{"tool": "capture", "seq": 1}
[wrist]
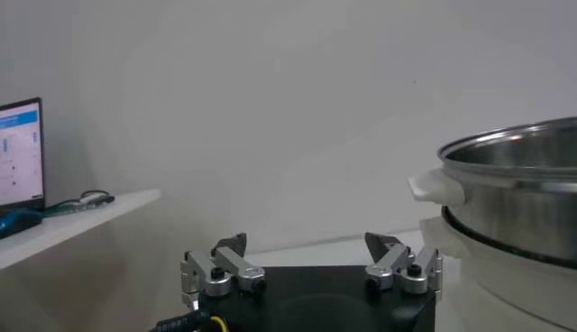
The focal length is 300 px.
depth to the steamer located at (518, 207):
23.1 cm
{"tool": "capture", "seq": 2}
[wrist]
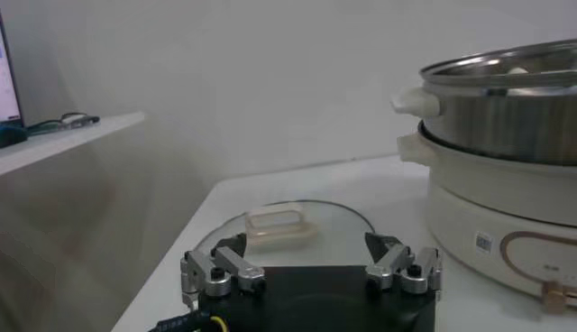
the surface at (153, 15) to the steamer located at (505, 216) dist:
73.4 cm
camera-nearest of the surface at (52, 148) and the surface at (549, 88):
The surface at (549, 88)
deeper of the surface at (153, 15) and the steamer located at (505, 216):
The surface at (153, 15)
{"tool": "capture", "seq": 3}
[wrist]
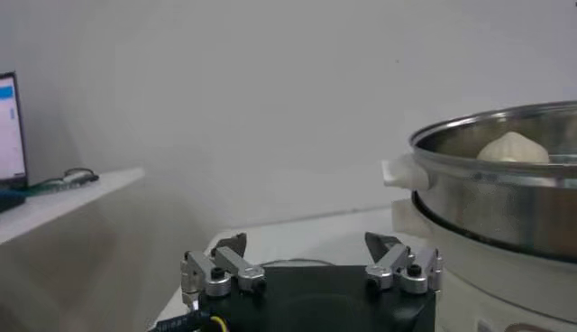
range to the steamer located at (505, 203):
22.9 cm
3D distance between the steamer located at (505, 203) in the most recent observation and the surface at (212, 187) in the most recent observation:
62.4 cm
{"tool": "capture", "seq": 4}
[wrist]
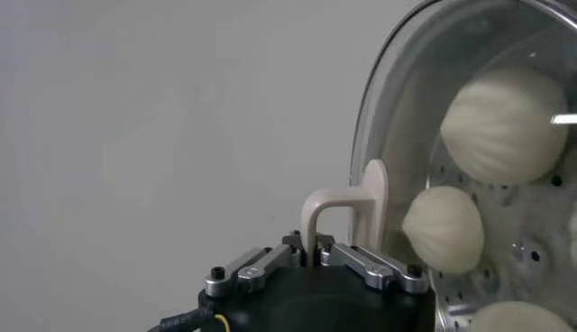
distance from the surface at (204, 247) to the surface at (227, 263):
5.2 cm
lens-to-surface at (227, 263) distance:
55.1 cm
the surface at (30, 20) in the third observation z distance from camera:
67.6 cm
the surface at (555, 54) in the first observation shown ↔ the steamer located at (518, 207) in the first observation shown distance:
54.7 cm
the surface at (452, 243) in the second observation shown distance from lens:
34.8 cm
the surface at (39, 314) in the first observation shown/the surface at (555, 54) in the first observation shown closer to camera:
The surface at (555, 54) in the first observation shown
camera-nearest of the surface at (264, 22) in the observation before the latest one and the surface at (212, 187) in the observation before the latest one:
The surface at (264, 22) in the observation before the latest one
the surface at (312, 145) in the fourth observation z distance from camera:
53.6 cm
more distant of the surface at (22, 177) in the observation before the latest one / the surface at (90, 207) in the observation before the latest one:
The surface at (90, 207) in the observation before the latest one
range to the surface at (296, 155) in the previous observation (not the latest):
69.6 cm
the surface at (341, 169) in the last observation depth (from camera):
54.3 cm
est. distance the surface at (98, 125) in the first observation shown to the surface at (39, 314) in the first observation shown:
58.3 cm
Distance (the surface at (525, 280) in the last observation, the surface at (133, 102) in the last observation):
56.4 cm
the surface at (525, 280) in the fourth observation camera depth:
20.0 cm
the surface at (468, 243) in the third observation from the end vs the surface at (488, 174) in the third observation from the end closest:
The surface at (488, 174) in the third observation from the end
